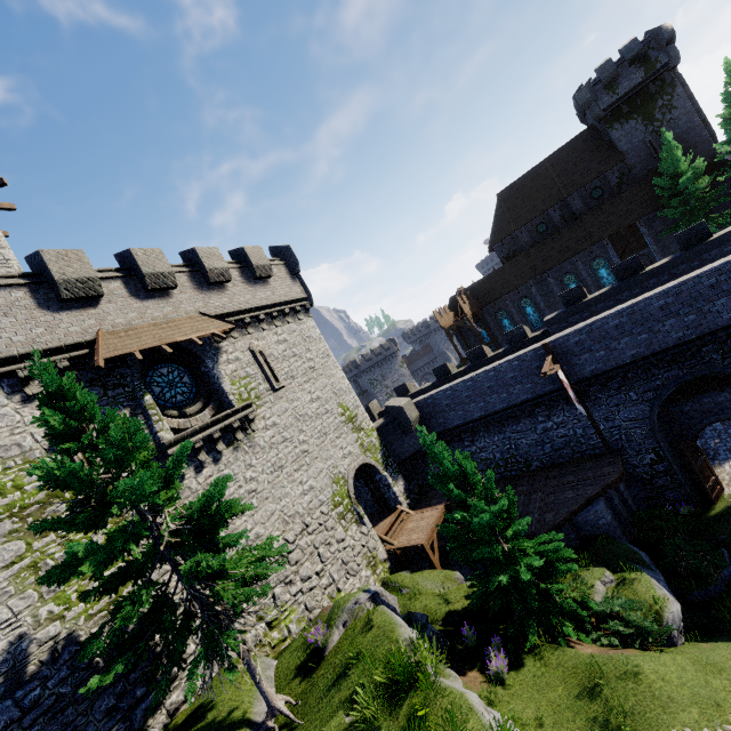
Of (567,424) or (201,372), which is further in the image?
(567,424)

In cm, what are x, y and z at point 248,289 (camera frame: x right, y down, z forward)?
(-622, -404, 1942)

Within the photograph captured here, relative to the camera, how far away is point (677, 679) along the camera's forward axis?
8984 millimetres

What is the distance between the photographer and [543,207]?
4184cm

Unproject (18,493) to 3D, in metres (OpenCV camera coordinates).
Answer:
(-9.69, 3.59, 10.22)

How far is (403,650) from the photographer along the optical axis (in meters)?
8.98

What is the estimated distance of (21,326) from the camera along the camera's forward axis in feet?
37.8

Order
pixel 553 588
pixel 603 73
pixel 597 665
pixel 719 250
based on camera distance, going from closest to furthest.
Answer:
1. pixel 597 665
2. pixel 553 588
3. pixel 719 250
4. pixel 603 73

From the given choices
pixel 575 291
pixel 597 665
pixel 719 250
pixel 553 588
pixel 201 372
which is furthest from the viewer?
pixel 575 291

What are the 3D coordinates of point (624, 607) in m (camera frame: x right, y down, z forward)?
(8.16, 7.62, 11.52)

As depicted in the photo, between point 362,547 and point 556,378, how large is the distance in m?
13.6

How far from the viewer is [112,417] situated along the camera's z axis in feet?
28.6

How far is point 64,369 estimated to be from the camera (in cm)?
1205

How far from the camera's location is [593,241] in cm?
3791

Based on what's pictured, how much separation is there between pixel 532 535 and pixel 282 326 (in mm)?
16576

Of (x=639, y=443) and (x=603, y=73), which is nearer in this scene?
(x=639, y=443)

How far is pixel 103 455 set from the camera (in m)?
8.06

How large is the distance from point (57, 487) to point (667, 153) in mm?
45158

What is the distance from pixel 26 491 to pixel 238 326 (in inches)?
361

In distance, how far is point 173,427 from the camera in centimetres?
1434

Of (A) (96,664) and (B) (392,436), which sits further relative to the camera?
(B) (392,436)

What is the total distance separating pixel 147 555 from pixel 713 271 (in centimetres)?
2329

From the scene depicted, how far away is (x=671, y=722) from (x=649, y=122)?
47.1 meters
